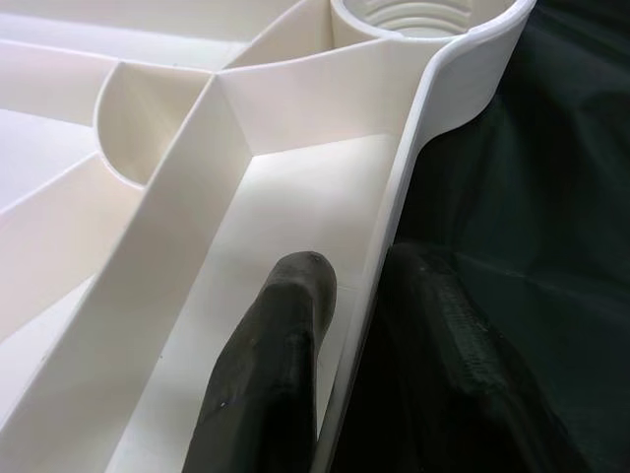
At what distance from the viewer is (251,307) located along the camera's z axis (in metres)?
0.07

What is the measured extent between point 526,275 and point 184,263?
0.337 ft

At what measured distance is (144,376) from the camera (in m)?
0.12

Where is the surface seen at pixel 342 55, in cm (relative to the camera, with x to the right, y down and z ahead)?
(0.8, -5.4, 11.9)

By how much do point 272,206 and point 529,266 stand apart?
0.278ft

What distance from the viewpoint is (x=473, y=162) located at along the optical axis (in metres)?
0.13

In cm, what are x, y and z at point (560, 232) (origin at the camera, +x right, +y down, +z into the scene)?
(6.9, -0.2, 11.2)

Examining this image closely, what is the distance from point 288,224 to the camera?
0.456 feet

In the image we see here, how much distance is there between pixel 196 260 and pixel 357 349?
7.5 cm

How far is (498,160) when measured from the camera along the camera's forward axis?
12.7 cm

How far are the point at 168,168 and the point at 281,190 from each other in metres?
0.04

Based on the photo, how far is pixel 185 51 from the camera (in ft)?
0.64

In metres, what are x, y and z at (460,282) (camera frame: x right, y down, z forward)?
(0.027, 0.008, 0.073)

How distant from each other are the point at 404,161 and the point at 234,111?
7.5cm

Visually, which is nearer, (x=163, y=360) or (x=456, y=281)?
(x=456, y=281)

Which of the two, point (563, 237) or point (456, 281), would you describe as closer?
point (456, 281)

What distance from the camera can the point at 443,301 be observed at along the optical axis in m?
0.07

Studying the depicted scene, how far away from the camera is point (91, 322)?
10.1 cm

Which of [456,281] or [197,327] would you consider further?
[197,327]

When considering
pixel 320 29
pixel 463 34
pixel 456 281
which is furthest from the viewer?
pixel 320 29

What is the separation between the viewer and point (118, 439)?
113 millimetres

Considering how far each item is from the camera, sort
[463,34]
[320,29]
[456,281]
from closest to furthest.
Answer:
[456,281] < [463,34] < [320,29]

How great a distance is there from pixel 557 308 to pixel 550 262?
0.01m
